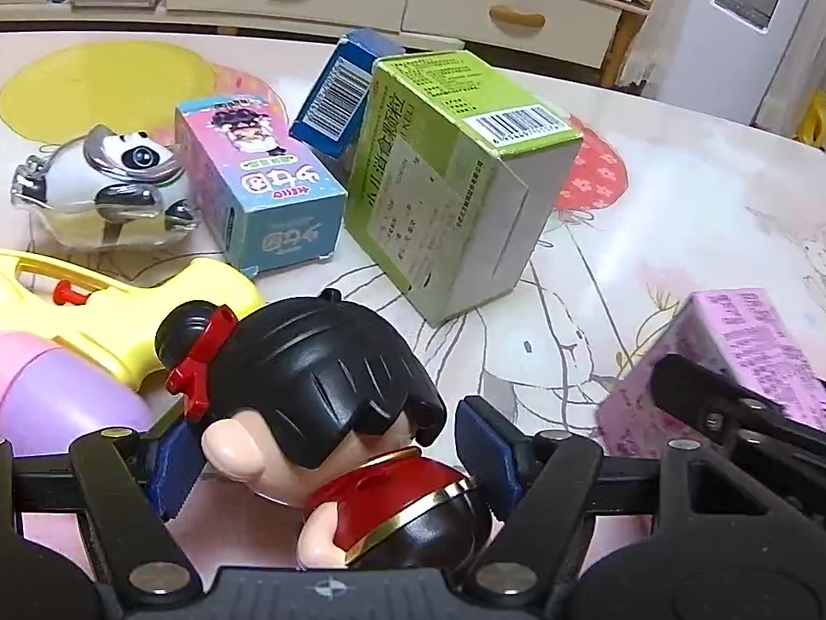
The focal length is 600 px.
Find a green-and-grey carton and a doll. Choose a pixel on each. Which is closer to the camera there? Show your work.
Green-and-grey carton: at (464, 133), depth ≈ 19.0 cm
Doll: at (309, 403), depth ≈ 11.9 cm
Comparison: 11.9 < 19.0
Closer to the camera: doll
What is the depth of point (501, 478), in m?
0.11
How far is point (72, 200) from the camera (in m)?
0.20
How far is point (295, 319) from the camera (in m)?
0.13
